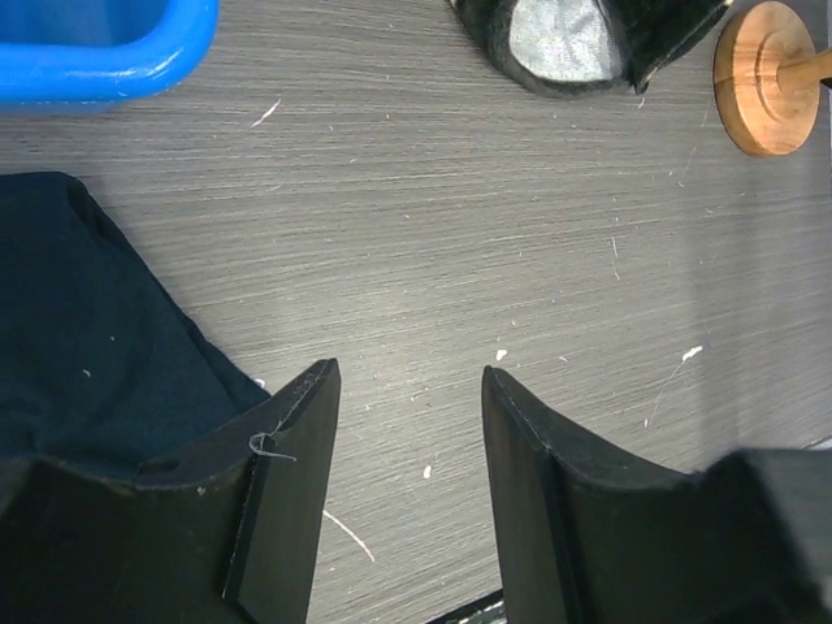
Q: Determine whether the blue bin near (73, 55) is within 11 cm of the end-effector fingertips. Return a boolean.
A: false
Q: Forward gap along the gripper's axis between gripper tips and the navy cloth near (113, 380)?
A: The navy cloth near (113, 380): 6.0 cm.
